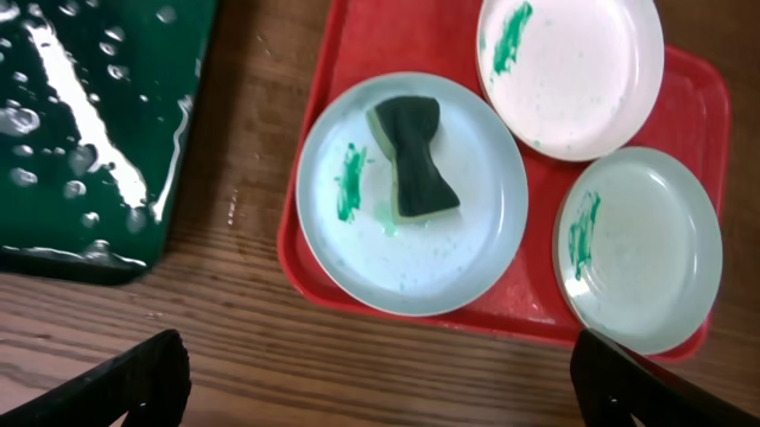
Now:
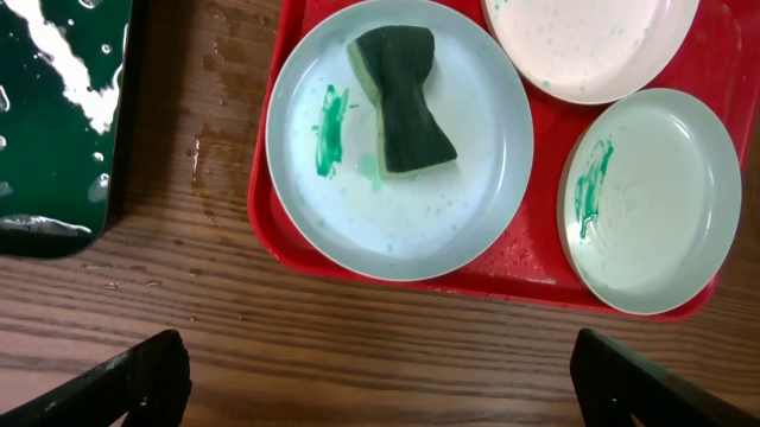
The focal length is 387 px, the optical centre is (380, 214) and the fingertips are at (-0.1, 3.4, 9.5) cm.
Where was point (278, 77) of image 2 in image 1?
[308, 136]
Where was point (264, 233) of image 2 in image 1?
[291, 269]
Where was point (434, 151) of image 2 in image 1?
[439, 198]
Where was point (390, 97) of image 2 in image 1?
[402, 153]
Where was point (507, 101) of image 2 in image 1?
[503, 158]
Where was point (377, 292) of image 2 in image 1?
[390, 327]
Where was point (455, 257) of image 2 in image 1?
[460, 296]
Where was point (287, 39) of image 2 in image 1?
[317, 106]
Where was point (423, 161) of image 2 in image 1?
[430, 207]
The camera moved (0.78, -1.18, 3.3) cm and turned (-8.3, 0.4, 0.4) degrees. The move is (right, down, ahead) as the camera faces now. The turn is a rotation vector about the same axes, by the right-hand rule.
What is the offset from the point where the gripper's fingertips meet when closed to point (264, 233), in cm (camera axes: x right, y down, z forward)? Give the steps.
In image 1: (291, 269)
Lens distortion: small
Corrected for the turn = (291, 269) rotated by (8.3, -0.4, -0.4) degrees = (289, 213)
Disparity in x = 289 - 264 = 25 px
Pixels from centre = 289 - 380 = -91 px
Depth = (focal length · move right - pixels from centre · move ahead) / disparity = (387 · 0.78 - (-91) · 3.3) / 25 = (301.86 - (-300.3)) / 25 = 602.16 / 25 = 24.1 cm
Right of the camera = (x - centre x) · depth / focal length = (264 - 380) · 24.1 / 387 = -7.2 cm
Down from the camera = (y - centre y) · depth / focal length = (233 - 214) · 24.1 / 387 = 1.2 cm
From the fingertips = (right, down, depth) - fingertips = (-7.2, 1.2, 24.1) - (-0.1, 3.4, 9.5) = (-7.1, -2.2, 14.6) cm
Is that point where the fingertips would close? no
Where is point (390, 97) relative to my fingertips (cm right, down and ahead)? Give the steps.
In image 1: (402, 153)
Lens distortion: small
Corrected for the turn = (402, 153) rotated by (8.3, -0.4, -0.4) degrees = (399, 94)
Disparity in x = 399 - 390 = 9 px, too small to triangulate
Estimated depth ≈ 23.8 cm
Right of the camera = (x - centre x) · depth / focal length = (390 - 380) · 23.8 / 387 = 0.6 cm
Down from the camera = (y - centre y) · depth / focal length = (97 - 214) · 23.8 / 387 = -7.2 cm
From the fingertips = (right, down, depth) - fingertips = (0.6, -7.2, 23.8) - (-0.1, 3.4, 9.5) = (0.7, -10.6, 14.3) cm
Is that point where the fingertips would close? no
